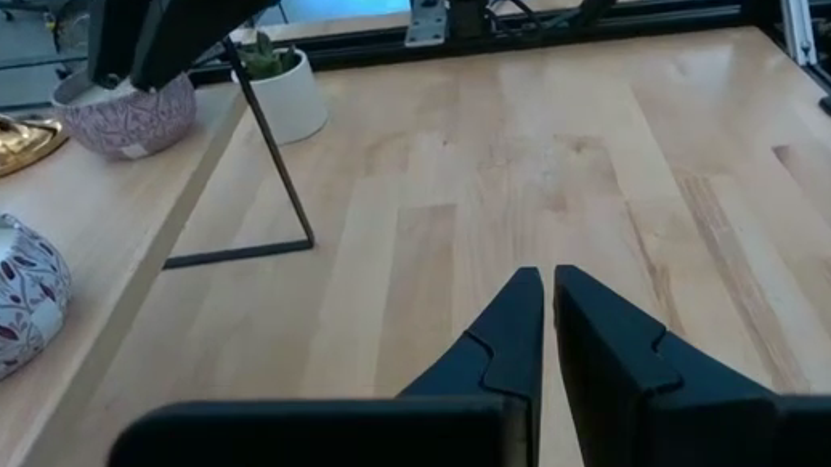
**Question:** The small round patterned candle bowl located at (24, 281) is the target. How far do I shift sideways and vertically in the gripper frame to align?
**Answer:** left: 6.5 inches, down: 1.2 inches

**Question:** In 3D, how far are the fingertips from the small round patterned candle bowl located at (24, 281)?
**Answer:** roughly 6.9 inches

